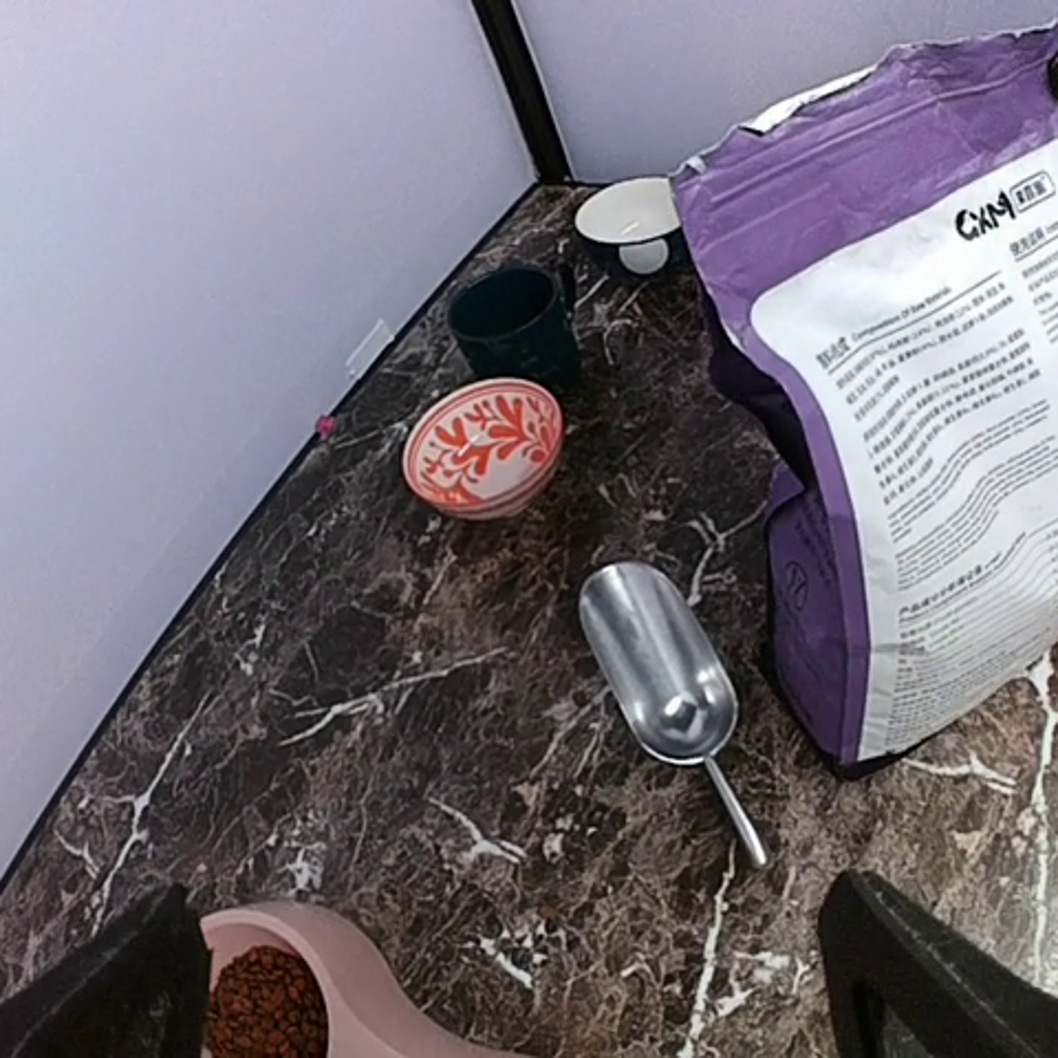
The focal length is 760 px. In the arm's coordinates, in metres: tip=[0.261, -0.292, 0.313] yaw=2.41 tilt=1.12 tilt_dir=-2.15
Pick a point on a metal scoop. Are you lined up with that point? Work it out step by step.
Metal scoop: pixel (657, 660)
Where the gripper would land if lowered vertically: (702, 1002)
Gap right in the image ≈ -0.001 m
Gap up in the image ≈ 0.174 m
Image right, in the arm's axes = (cos(yaw), sin(yaw)) = (cos(2.41), sin(2.41)) = (-0.744, 0.668)
Image up, in the arm's axes = (-sin(yaw), cos(yaw)) = (-0.668, -0.744)
Move = gap right × image right + gap up × image up = -0.001 × (-0.744, 0.668) + 0.174 × (-0.668, -0.744) = (-0.115, -0.130) m
Goal = tip + move = (0.261, -0.292) + (-0.115, -0.130) = (0.146, -0.422) m
Distance to move = √((-0.115)² + (-0.130)²) = 0.174 m
Lined up (within 0.02 m)? 0.174 ≥ 0.02, so no
